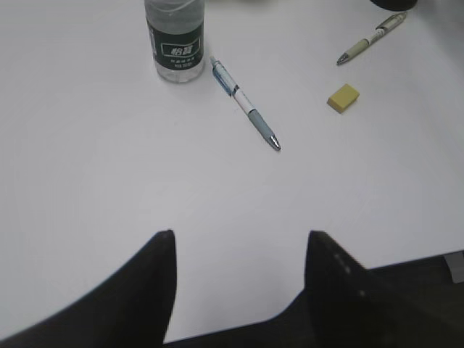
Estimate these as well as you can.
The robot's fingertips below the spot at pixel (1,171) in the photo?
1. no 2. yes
2.
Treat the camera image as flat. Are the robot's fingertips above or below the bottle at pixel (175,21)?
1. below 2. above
1.
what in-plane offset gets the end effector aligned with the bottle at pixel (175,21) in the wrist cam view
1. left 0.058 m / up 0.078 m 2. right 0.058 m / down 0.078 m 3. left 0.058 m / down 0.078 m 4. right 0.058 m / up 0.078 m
1.
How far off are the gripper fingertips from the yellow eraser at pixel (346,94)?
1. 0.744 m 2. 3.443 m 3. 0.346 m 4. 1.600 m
3.
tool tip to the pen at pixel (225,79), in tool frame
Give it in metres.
left 0.013 m / up 0.015 m / forward 0.329 m
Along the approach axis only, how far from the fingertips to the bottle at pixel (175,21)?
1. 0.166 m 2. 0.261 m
2.
